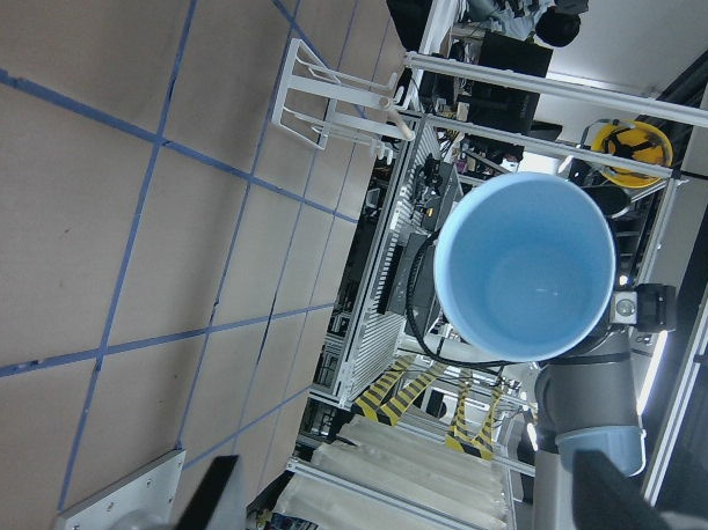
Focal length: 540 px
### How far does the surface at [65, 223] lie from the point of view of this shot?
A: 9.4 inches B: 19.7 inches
B

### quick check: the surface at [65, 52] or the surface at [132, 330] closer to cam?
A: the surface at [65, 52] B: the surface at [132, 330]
A

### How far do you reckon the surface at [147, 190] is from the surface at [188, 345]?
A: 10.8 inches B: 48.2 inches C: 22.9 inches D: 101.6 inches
A

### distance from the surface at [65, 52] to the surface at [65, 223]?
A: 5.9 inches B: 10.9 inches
A

